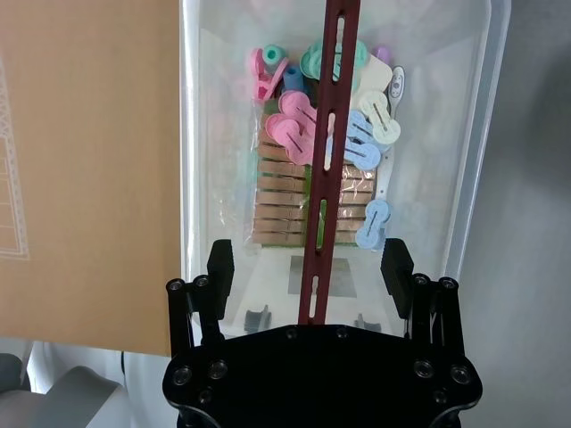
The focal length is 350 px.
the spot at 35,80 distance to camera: 42 cm
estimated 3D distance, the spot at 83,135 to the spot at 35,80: 8 cm
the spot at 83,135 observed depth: 43 cm
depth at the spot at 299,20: 33 cm
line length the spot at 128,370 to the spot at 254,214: 54 cm
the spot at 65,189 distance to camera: 45 cm
